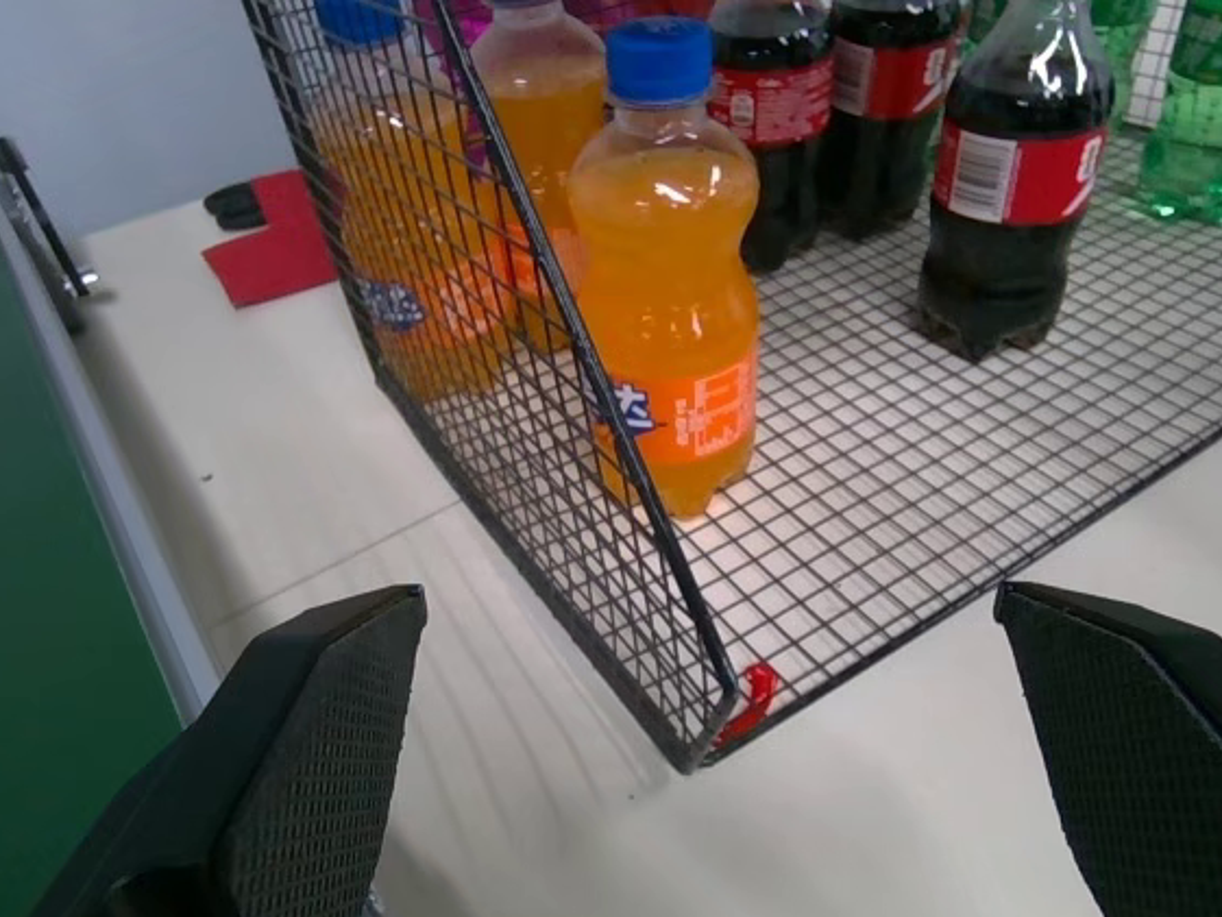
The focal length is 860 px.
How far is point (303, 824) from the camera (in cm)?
6.8
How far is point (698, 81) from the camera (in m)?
0.23
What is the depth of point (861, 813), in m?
0.23
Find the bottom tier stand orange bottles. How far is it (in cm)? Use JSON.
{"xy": [665, 273], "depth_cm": 25.2}
